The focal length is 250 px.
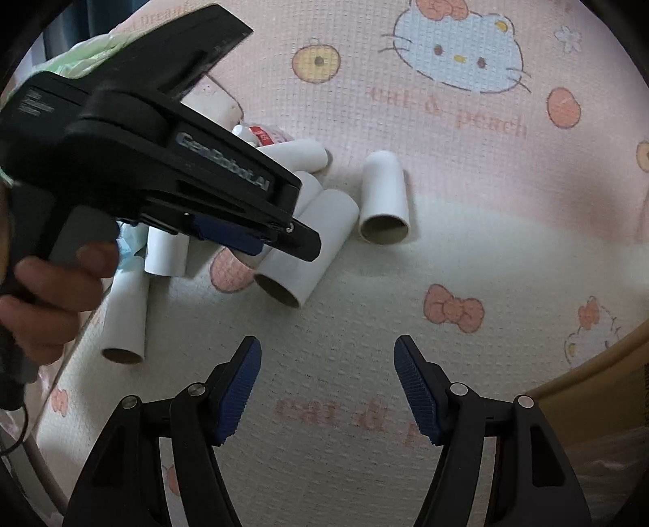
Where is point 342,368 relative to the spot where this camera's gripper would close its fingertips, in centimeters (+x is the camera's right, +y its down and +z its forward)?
(1.4, 4.2, 5.7)

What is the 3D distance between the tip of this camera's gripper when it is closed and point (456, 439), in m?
0.085

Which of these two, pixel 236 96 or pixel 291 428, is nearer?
pixel 291 428

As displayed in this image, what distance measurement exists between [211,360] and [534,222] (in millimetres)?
361

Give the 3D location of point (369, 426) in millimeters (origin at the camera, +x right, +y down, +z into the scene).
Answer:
(34, 119, 161)

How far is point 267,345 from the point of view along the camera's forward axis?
19.7 cm

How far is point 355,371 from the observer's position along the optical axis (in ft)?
0.607

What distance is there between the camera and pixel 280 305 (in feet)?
0.691

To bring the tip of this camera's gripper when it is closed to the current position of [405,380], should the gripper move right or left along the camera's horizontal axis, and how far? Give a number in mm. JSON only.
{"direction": "right", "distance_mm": 36}

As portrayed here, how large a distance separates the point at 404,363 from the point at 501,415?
52 millimetres

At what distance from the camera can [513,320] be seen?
0.632 feet

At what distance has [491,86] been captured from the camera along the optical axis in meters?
0.154

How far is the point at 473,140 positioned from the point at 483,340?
20.0 cm

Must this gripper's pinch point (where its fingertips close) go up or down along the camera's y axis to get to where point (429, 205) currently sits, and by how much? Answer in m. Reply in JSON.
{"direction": "up", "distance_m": 0.107}

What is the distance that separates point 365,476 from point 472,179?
0.296 m

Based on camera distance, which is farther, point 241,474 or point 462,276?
point 462,276

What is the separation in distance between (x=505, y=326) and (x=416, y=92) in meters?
0.249

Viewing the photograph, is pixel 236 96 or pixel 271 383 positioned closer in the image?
pixel 271 383

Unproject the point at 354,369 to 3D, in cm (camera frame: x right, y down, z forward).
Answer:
(2.4, 7.9, 18.5)

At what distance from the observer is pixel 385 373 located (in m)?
0.182

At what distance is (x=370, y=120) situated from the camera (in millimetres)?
228

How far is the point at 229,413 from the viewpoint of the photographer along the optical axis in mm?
67

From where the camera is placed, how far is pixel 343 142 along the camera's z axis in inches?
9.88

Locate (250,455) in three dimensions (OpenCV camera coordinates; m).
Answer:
(-0.058, 0.146, 0.150)

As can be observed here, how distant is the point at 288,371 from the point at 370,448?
9.1 cm
